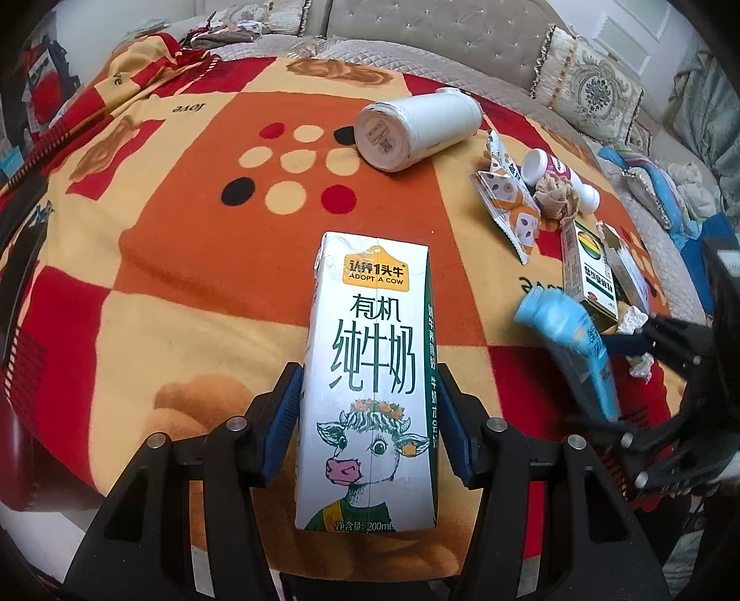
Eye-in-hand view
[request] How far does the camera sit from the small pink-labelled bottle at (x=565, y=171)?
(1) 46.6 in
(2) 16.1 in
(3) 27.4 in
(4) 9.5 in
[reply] (4)
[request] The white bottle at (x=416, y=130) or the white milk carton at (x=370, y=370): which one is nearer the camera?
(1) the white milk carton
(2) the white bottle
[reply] (1)
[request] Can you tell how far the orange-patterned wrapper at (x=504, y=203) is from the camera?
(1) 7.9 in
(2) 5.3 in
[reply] (1)
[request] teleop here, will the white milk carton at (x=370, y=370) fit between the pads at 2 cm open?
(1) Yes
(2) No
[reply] (2)
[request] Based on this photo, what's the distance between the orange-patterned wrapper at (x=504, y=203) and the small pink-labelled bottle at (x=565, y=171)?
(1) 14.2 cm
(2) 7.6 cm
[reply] (1)
